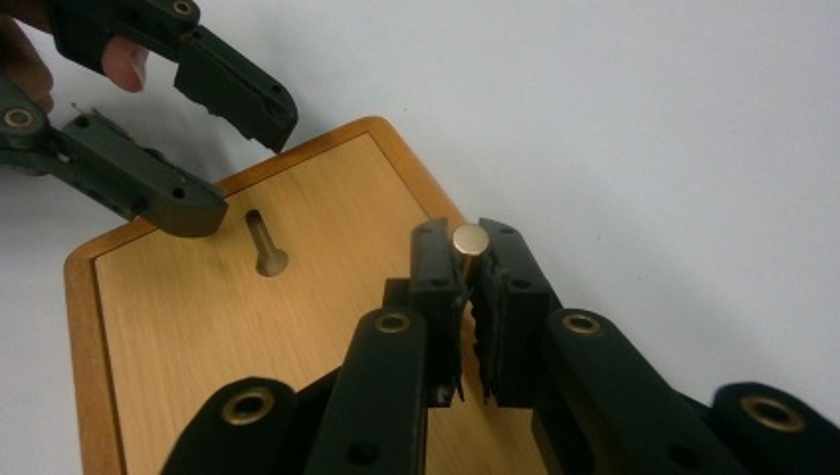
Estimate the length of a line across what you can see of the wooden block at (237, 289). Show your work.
Physical size ≈ 12.5 cm
Opposite edges: (76, 384), (431, 176)
Size in pixels = √((431 − 76)² + (384 − 176)²) = 411 px
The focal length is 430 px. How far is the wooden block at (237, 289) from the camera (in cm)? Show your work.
Distance from the camera = focal length × physical size / size in pixels = 430 × 12.5 / 411 = 13.1 cm
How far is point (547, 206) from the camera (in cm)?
16.3
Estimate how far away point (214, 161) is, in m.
0.186
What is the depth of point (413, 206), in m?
0.146
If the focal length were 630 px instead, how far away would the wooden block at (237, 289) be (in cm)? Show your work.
Distance from the camera = focal length × physical size / size in pixels = 630 × 12.5 / 411 = 19.2 cm
